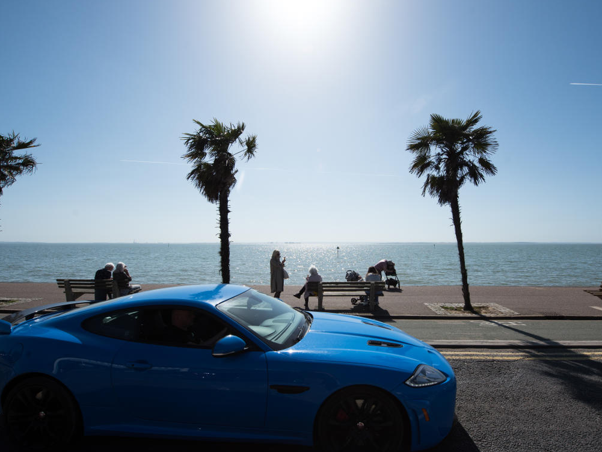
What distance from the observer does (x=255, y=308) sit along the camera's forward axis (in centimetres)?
372

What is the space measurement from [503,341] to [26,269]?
178 feet

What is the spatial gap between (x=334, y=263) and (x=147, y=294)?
70.7 metres

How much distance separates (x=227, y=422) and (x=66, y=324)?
1740mm

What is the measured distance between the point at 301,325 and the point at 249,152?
9542mm

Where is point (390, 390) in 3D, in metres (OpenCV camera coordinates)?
(0.70, 1.28, 2.80)

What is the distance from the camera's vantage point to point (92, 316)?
135 inches

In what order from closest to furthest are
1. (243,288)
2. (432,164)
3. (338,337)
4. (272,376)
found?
(272,376) < (338,337) < (243,288) < (432,164)

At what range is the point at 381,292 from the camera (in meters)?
11.9

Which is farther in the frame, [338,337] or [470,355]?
[470,355]

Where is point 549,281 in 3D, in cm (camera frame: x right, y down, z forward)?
(2047, 456, 2910)

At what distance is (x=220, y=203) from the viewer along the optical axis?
11975 millimetres

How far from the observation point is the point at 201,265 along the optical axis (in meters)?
57.1

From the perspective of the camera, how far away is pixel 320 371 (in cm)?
287

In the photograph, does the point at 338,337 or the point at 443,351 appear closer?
the point at 338,337

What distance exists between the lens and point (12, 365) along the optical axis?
3.30 meters

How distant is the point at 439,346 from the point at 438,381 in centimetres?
377

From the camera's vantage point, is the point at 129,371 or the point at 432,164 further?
the point at 432,164

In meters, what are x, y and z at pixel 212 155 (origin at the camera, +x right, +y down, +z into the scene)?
(-2.82, -2.27, 12.23)

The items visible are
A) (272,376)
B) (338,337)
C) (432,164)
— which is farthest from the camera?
(432,164)

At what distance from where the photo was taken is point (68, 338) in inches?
131

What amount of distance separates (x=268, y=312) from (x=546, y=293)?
14.1 metres

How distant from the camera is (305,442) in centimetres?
290
